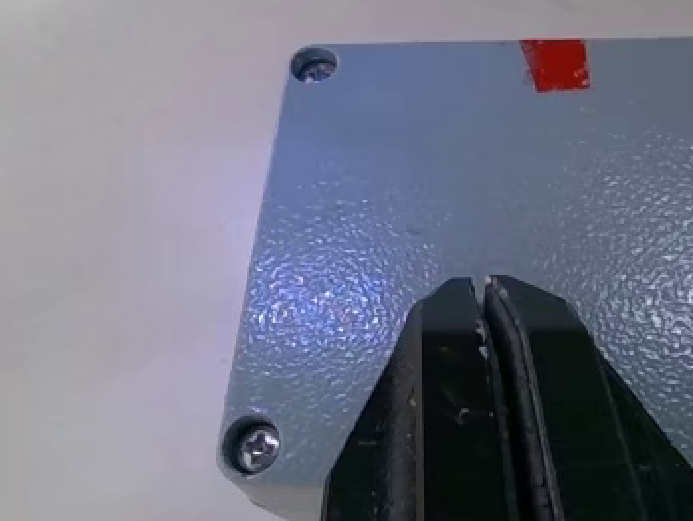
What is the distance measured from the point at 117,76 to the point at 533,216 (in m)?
0.141

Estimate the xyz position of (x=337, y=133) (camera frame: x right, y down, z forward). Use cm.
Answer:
(-0.1, -1.9, 11.8)

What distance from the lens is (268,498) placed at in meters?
0.100

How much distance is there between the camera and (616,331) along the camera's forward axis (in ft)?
0.312

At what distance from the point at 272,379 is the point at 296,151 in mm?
35

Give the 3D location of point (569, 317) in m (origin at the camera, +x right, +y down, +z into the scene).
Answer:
(0.024, 0.006, 0.083)

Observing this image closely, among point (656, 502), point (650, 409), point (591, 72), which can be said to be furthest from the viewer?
point (591, 72)

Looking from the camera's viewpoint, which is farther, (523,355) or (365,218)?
(365,218)

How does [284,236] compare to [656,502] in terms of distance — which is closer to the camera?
[656,502]

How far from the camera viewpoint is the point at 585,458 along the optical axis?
0.062 meters

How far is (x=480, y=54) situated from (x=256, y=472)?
2.77 inches

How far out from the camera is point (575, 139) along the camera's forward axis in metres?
0.111

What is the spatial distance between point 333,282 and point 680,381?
0.046 meters

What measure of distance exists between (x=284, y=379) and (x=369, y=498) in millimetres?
38

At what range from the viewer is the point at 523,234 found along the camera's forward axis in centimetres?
10.5

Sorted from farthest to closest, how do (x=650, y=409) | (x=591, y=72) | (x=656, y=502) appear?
(x=591, y=72) > (x=650, y=409) > (x=656, y=502)

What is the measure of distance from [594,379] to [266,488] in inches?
1.74

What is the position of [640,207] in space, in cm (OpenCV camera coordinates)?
(4.0, -0.7, 10.4)

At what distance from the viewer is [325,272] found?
107 millimetres

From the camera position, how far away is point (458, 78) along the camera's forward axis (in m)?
0.119

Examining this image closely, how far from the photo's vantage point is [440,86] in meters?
0.119

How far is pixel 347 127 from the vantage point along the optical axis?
11.8 cm

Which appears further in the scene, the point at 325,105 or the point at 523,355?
the point at 325,105
